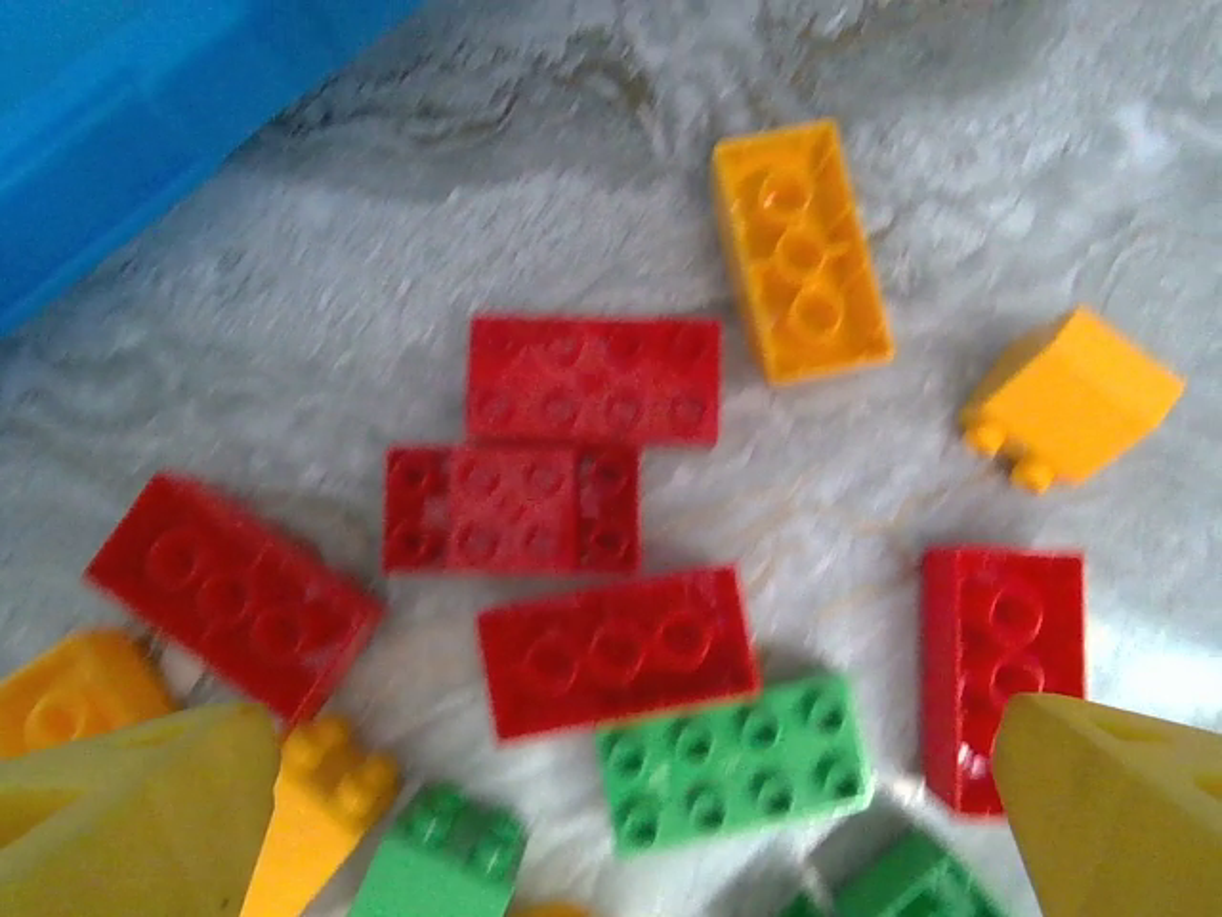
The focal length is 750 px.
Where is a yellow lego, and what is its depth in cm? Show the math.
Position in the image: (1072, 396)
Opposite edges: (1013, 479), (1120, 337)
Size in pixels = sqrt((1120 - 1013)**2 + (479 - 337)**2) = 178 px
True size ~ 4.2 cm
Depth = focal length * true size / size in pixels = 750 * 4.2 / 178 = 17.7 cm
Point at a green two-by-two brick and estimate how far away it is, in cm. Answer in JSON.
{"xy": [913, 879], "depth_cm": 17.7}
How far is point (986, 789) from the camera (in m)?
0.18
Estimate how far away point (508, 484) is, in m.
0.19
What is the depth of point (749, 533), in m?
0.20
